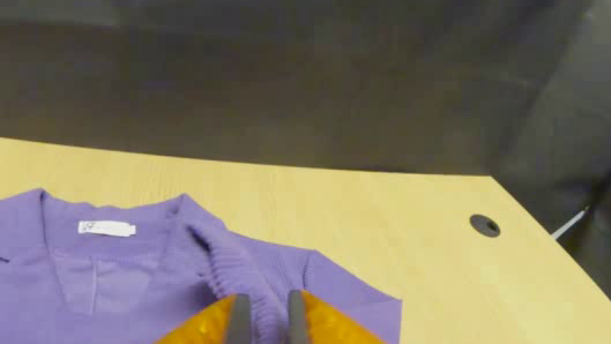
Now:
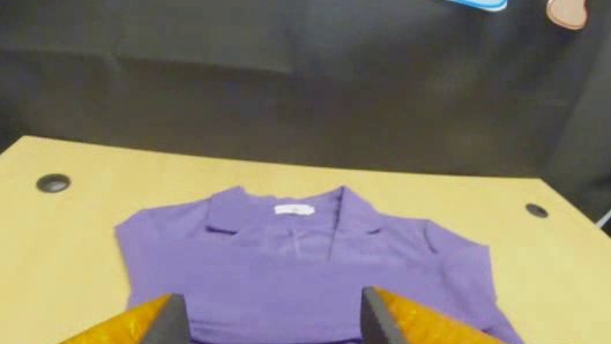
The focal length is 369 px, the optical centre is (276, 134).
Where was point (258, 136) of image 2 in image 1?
[90, 116]
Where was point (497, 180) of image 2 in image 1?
[431, 178]
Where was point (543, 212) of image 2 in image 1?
[492, 227]
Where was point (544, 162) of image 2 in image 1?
[497, 155]
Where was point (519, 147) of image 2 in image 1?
[465, 135]
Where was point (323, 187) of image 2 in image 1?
[167, 192]
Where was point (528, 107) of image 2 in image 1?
[481, 86]
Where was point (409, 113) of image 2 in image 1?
[301, 86]
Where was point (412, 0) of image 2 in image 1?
out of view
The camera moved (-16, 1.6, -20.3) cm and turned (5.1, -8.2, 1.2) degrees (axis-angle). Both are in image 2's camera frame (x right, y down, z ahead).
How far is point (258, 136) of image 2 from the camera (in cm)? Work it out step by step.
Same point in image 1: (90, 116)
Lens distortion: too large to triangulate
Estimated depth ≈ 72.0 cm
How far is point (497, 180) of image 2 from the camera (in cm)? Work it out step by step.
Same point in image 1: (431, 178)
Lens distortion: too large to triangulate
Estimated depth ≈ 74.3 cm
